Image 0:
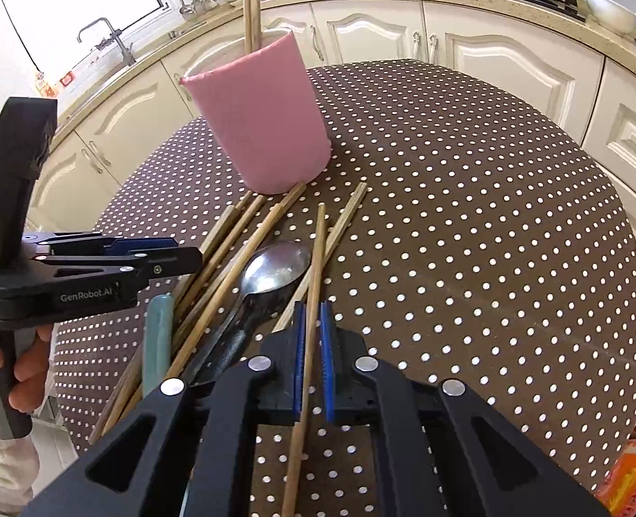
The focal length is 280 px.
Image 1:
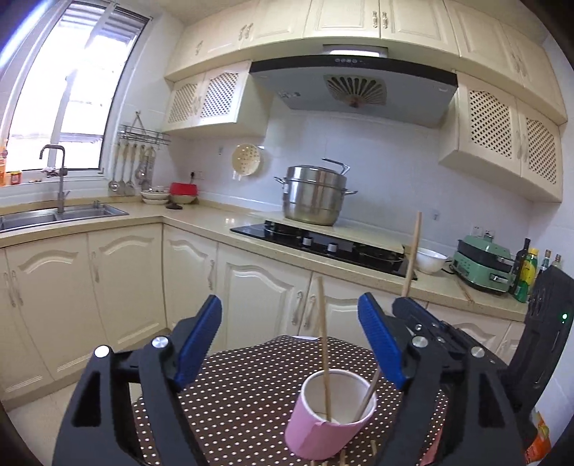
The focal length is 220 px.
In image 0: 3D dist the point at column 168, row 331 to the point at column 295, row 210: 0.125 m
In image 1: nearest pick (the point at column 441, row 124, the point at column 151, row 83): the point at column 441, row 124
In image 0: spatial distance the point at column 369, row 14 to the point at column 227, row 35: 0.644 m
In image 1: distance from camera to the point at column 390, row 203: 1.051 m
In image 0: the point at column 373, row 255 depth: 0.176 m
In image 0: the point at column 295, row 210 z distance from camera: 0.205 m
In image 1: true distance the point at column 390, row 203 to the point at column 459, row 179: 0.425 m
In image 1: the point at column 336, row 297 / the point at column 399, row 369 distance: 0.654 m
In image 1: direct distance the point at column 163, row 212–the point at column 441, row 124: 1.521 m
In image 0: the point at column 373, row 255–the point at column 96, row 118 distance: 1.083 m
